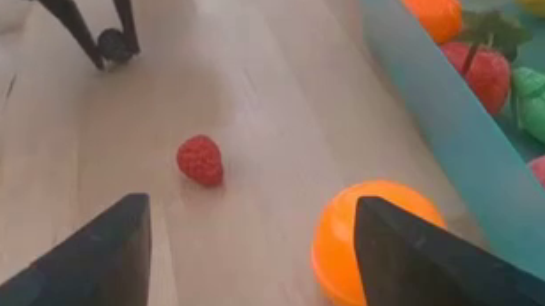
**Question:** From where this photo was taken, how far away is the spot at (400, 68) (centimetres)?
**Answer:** 33.0 cm.

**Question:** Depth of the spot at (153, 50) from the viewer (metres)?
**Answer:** 0.411 m.

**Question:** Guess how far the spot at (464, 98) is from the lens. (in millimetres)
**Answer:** 250 mm.

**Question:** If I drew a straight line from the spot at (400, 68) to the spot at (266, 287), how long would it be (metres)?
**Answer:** 0.149 m.

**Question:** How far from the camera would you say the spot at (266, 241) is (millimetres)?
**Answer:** 278 mm.

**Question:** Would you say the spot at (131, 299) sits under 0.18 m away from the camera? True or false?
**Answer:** True.

